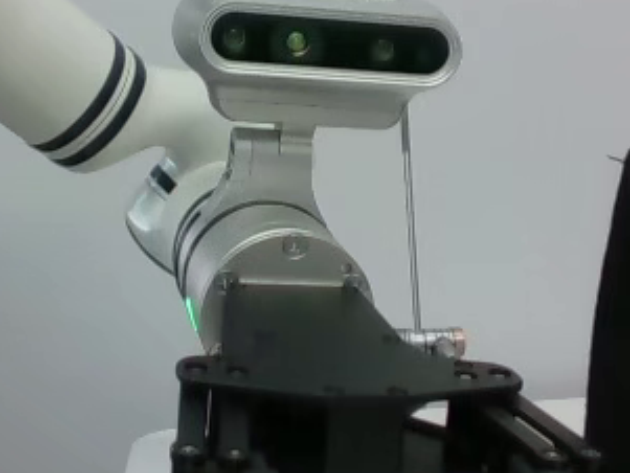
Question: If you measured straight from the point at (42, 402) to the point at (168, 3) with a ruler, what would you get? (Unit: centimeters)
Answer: 28.2cm

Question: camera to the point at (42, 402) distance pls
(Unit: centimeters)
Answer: 85.4cm

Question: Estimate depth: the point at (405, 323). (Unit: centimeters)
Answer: 85.7cm

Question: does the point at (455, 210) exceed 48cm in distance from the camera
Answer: yes

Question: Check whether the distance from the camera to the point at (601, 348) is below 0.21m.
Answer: no

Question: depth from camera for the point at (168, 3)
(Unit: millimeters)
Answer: 817mm

